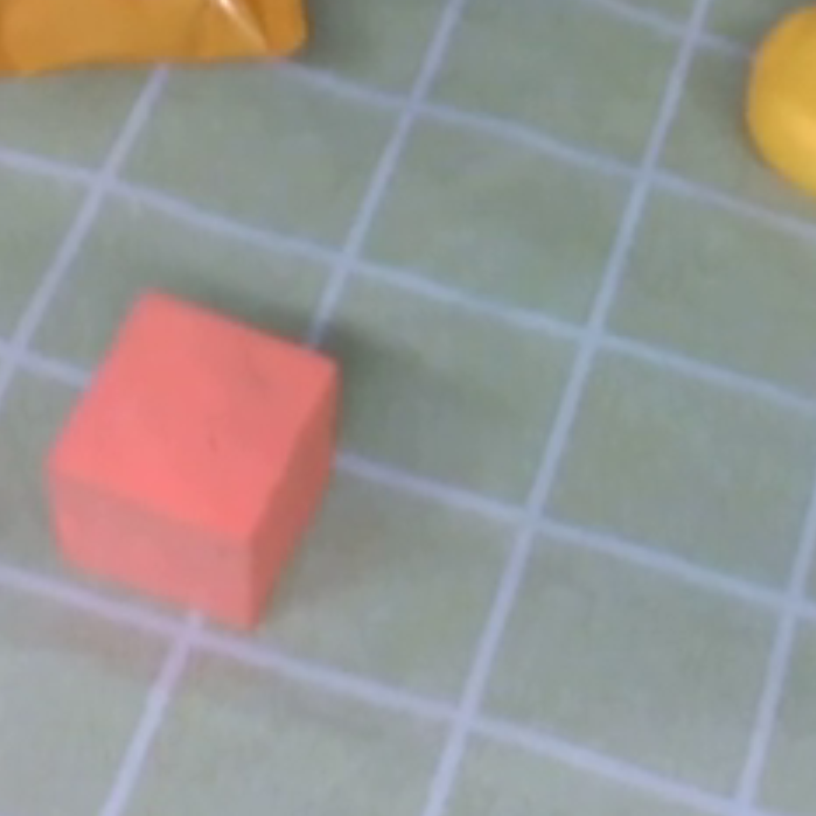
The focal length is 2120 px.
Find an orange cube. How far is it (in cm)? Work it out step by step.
Position in the image: (190, 464)
Opposite edges: (143, 589), (242, 327)
Size in the image = sqrt((242 - 143)^2 + (589 - 327)^2) = 280 px
Real size: about 4.7 cm
Distance from the camera = focal length * real size / size in the image = 2120 * 4.7 / 280 = 35.6 cm
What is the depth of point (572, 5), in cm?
43.7
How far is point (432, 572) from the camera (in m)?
0.363
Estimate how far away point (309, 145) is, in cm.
40.9
